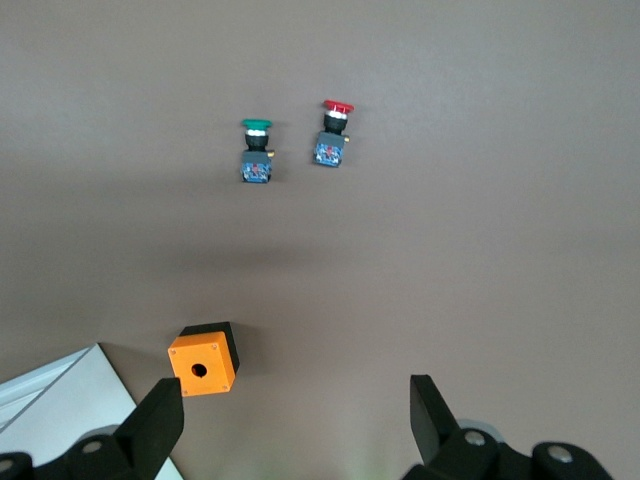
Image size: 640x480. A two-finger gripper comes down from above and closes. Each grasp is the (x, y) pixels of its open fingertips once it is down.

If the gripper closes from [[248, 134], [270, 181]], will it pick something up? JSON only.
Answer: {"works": false, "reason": "finger_hits_object"}

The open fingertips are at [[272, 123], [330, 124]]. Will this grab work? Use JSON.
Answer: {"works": false, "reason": "finger_hits_object"}

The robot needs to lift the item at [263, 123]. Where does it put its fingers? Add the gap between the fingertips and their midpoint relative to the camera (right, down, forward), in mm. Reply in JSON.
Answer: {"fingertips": [[238, 149], [282, 152]], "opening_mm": 58, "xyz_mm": [-81, -118, 504]}

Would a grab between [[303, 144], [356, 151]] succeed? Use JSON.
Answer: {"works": true}

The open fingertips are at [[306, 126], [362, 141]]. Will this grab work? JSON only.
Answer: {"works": true}

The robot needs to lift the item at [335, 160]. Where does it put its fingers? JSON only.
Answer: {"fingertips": [[312, 129], [356, 139]]}

